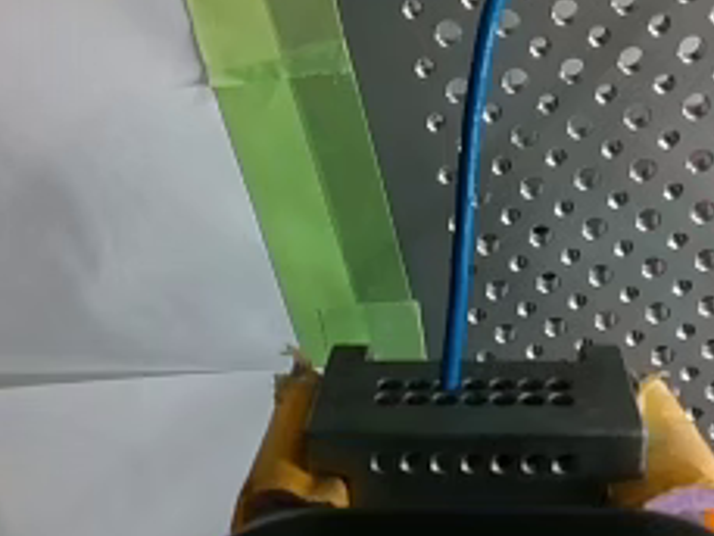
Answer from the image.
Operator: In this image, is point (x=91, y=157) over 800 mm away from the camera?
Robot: No.
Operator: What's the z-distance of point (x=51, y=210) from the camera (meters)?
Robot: 0.377 m.
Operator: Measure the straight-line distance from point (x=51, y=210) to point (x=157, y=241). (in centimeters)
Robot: 4.2 cm.
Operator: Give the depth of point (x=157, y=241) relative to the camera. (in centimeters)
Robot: 37.5 cm.
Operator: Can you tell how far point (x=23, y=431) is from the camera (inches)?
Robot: 17.1 in.
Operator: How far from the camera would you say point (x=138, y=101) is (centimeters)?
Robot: 34.9 cm.
